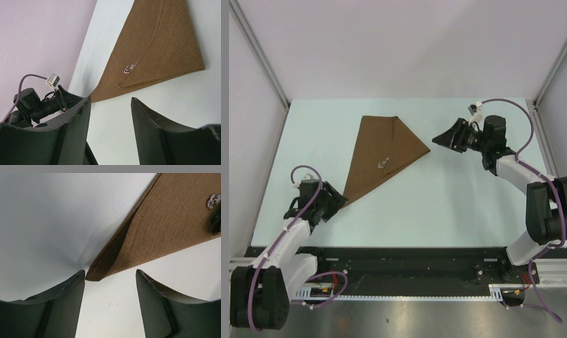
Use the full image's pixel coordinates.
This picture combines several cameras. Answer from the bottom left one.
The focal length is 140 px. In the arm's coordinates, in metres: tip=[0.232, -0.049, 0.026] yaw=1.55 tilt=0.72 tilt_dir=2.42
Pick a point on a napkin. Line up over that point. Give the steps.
Napkin: at (172, 224)
Spot straight below the gripper: (104, 267)
Gap right in the picture ≈ 0.120 m
Gap up in the picture ≈ 0.043 m
Picture right, in the arm's axes = (cos(yaw), sin(yaw)) = (cos(1.55), sin(1.55)) = (0.021, 1.000)
Picture up, in the arm's axes = (-sin(yaw), cos(yaw)) = (-1.000, 0.021)
Move = gap right × picture right + gap up × picture up = 0.120 × (0.021, 1.000) + 0.043 × (-1.000, 0.021) = (-0.040, 0.121) m
Target = tip + move = (0.232, -0.049) + (-0.040, 0.121) = (0.192, 0.072) m
Distance to move = √((-0.040)² + 0.121²) = 0.127 m
Lined up before moving (within 0.02 m)? 0.127 ≥ 0.02, so no
